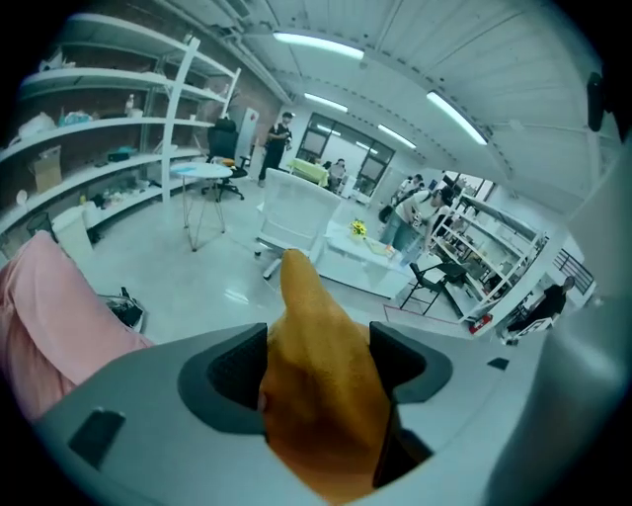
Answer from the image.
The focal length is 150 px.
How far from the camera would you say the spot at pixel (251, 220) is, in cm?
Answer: The estimated depth of the spot at pixel (251, 220) from the camera is 179.3 cm.
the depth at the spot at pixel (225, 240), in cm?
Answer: Seen from the camera, the spot at pixel (225, 240) lies at a depth of 135.2 cm.
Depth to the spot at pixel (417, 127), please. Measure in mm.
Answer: The spot at pixel (417, 127) is at a depth of 2757 mm.
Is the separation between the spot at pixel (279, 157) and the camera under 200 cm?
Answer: Nope.
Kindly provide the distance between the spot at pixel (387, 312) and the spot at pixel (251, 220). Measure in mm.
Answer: The direct distance between the spot at pixel (387, 312) and the spot at pixel (251, 220) works out to 1926 mm.
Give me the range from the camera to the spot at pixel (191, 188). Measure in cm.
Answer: The distance from the camera to the spot at pixel (191, 188) is 184.4 cm.
